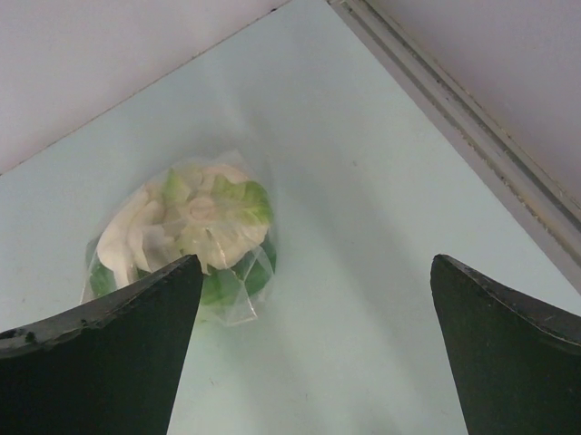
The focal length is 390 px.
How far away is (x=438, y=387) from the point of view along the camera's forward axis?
0.346 meters

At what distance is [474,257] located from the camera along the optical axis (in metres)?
0.380

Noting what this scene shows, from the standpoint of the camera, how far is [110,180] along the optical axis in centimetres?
58.4

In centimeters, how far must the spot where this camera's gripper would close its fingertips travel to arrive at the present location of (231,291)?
25.1

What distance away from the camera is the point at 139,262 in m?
0.373

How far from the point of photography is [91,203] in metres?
0.577

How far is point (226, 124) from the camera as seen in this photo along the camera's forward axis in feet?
1.829

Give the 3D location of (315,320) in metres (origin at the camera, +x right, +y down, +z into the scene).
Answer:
(0.026, 0.108, 0.407)

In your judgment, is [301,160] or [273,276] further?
[301,160]

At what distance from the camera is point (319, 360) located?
390mm

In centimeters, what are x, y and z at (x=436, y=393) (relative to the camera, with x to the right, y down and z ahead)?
(13.3, 16.1, 34.5)

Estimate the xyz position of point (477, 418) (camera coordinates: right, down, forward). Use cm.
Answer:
(5.2, 5.6, 10.5)

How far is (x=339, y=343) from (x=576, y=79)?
323 millimetres

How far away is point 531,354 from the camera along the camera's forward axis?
0.254ft

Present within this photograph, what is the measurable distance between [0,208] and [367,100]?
1.912ft

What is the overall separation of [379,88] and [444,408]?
37.7cm

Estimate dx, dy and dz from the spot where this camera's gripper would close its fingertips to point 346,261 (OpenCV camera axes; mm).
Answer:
(51, 30, 272)

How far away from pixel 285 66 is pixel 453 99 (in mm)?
241

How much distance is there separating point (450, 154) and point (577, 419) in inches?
15.96

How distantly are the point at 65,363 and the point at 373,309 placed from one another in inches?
13.77

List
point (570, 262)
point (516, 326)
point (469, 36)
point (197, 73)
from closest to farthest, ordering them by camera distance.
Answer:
point (516, 326) → point (570, 262) → point (469, 36) → point (197, 73)

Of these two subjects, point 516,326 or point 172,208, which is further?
point 172,208

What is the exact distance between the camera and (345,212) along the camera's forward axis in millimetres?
444

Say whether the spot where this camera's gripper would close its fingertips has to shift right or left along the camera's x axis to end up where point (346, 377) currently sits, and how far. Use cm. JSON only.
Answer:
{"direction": "right", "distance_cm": 4.5}

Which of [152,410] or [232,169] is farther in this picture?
[232,169]

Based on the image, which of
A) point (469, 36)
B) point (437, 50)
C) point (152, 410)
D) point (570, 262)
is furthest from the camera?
point (437, 50)

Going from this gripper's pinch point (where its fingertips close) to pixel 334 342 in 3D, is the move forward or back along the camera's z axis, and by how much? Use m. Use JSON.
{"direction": "forward", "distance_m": 0.243}
